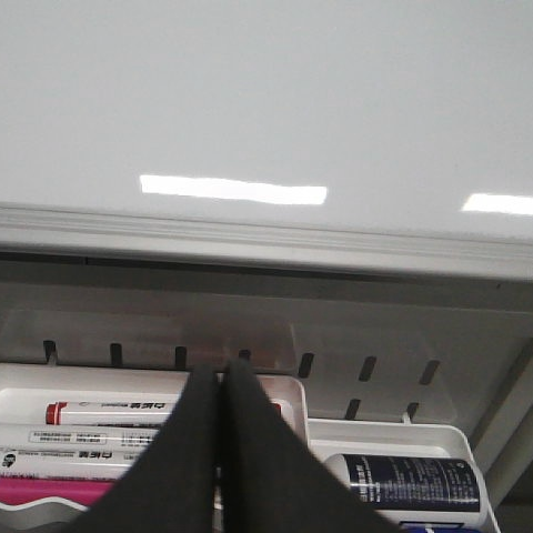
**Question:** Does nudging the dark blue bottle near (x=409, y=484) on its left side, as the camera sees it, move it closer or farther, relative to the pink marker near (x=42, y=489)?
a) closer b) farther
**Answer:** b

**Question:** Should someone who says the pink marker near (x=42, y=489) appears left of the gripper in the wrist camera view be corrected?
a) no b) yes
**Answer:** a

**Question:** In a list sorted by decreasing x-coordinate, would an object exactly at the image centre come before or after the marker tray near (x=11, y=390)?
a) before b) after
**Answer:** a

